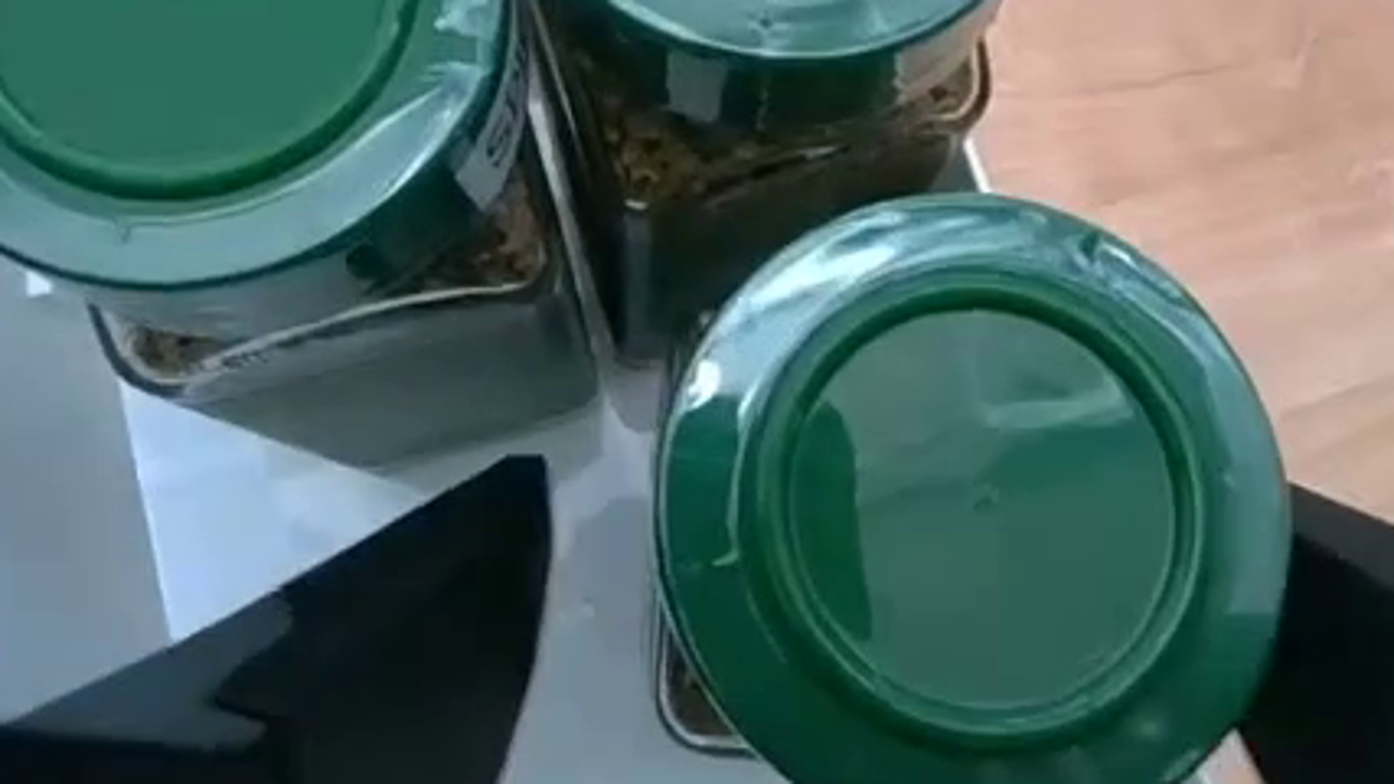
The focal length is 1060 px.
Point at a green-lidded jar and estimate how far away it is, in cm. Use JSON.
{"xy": [974, 491], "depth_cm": 7.2}
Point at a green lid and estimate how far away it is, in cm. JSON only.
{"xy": [190, 34], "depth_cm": 7.4}
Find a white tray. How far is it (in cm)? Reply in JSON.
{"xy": [138, 504], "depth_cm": 16.8}
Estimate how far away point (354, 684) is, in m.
0.066
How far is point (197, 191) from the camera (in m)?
0.072
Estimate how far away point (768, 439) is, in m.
0.071
